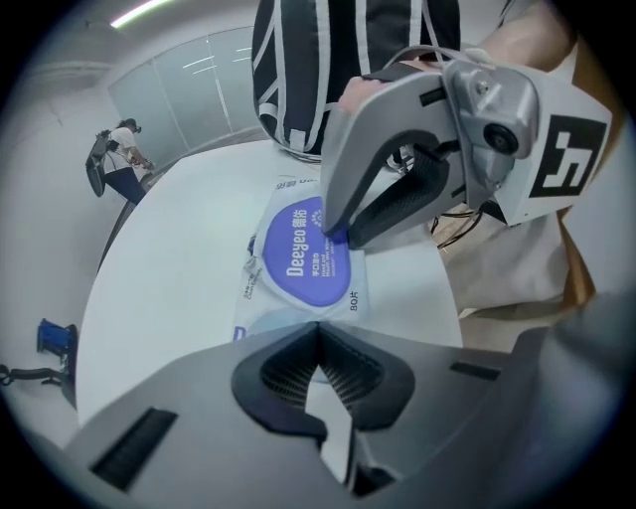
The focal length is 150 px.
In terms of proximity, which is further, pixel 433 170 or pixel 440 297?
pixel 440 297

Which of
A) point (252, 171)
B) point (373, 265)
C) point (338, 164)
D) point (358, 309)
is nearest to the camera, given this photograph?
point (338, 164)

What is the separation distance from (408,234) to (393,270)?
0.181 ft

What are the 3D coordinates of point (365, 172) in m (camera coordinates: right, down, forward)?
(0.026, -0.044, 0.074)

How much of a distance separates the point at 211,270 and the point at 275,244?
8.8 centimetres

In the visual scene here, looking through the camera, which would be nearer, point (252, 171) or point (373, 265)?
point (373, 265)

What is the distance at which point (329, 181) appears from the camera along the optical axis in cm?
8.1

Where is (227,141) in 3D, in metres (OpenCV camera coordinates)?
(-2.020, -2.489, 2.607)

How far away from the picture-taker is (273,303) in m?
0.123

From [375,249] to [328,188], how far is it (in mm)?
92

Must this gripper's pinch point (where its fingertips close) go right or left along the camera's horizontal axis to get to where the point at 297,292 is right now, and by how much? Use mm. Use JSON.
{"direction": "left", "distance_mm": 23}

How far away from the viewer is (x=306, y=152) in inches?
9.83

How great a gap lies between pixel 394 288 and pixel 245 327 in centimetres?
13.8

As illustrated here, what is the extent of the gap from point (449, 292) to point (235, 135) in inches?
171.80

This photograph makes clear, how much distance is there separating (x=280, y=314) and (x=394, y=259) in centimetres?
12.0

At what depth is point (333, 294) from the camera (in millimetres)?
112

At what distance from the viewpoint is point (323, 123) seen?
0.634 ft

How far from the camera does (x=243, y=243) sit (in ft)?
0.537

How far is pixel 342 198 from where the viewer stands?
0.089 m

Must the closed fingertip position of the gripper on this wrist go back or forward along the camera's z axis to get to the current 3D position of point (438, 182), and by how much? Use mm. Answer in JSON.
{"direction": "back", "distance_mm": 35}

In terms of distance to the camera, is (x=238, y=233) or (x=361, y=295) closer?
(x=361, y=295)

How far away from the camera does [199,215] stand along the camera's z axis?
0.193 meters

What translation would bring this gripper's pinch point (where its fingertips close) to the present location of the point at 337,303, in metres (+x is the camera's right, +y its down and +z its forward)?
(0.008, -0.014, 0.000)

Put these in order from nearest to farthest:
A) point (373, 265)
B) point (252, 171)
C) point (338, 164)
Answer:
point (338, 164) → point (373, 265) → point (252, 171)

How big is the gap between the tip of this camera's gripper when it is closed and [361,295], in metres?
0.034

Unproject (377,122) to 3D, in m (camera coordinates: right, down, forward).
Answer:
(0.027, -0.058, 0.052)

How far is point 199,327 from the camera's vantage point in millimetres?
115
